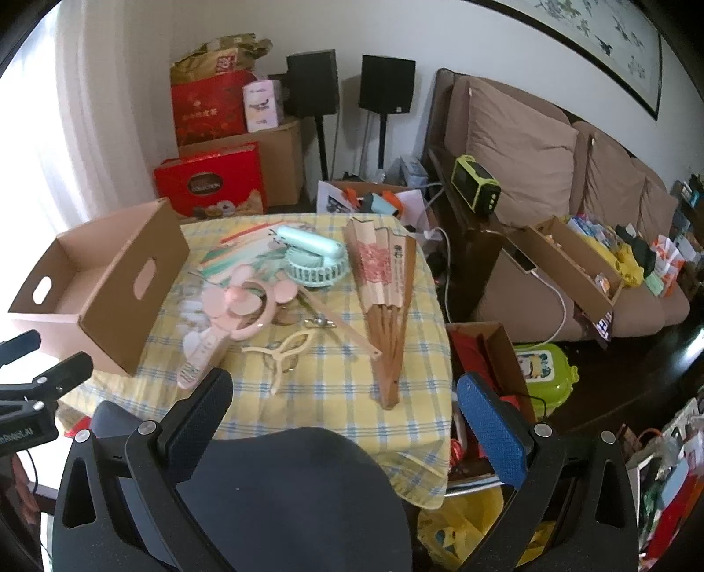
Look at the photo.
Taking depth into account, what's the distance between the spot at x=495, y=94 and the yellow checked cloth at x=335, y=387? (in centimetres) 104.1 cm
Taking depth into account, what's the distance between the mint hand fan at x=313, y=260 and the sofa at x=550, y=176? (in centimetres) 99.4 cm
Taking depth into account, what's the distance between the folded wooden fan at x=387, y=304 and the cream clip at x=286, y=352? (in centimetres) 12.9 cm
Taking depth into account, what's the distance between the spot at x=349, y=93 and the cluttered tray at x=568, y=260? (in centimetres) 99.3 cm
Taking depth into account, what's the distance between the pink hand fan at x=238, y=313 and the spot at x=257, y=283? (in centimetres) 4.9 cm
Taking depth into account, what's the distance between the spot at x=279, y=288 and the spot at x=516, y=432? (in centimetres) 29.0 cm
